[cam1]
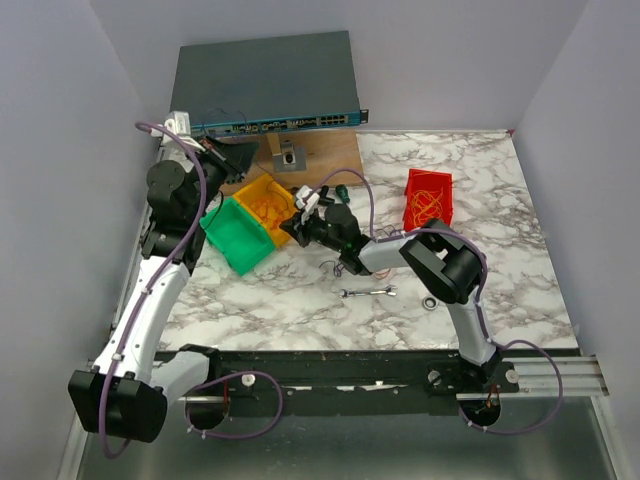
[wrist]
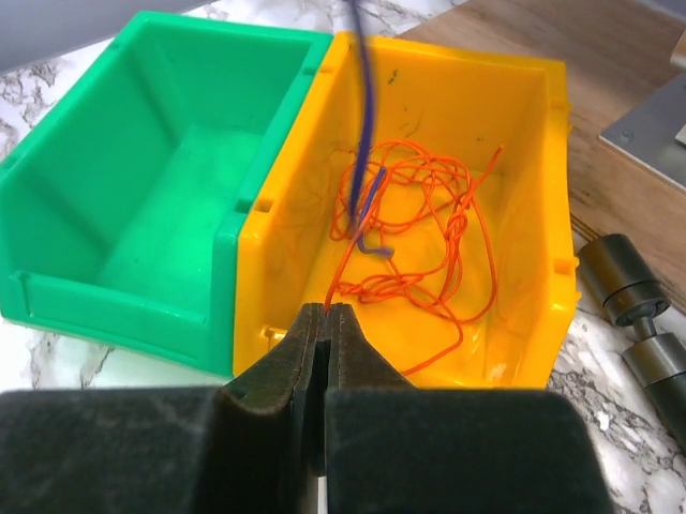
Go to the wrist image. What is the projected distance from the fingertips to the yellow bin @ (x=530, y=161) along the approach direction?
3.1 inches or so.

